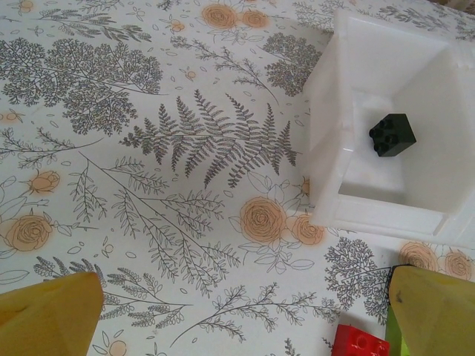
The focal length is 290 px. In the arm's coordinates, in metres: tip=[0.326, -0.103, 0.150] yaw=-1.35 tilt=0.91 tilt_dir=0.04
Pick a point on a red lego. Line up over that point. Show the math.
Red lego: at (353, 341)
Going straight down, the gripper lands at: (204, 300)
Offset right in the image ≈ 0.104 m
Offset up in the image ≈ -0.029 m
Image right, in the arm's axes = (cos(yaw), sin(yaw)) = (cos(-1.35), sin(-1.35)) = (0.219, -0.976)
Image up, in the arm's axes = (-sin(yaw), cos(yaw)) = (0.976, 0.219)
Move = offset right × image right + offset up × image up = 0.104 × (0.219, -0.976) + (-0.029) × (0.976, 0.219) = (-0.006, -0.108) m
New position = tip + move = (0.326, -0.103) + (-0.006, -0.108) = (0.320, -0.211) m
Distance to move = √((-0.006)² + (-0.108)²) = 0.108 m
Already lined up (within 0.02 m)? 0.108 ≥ 0.02, so no
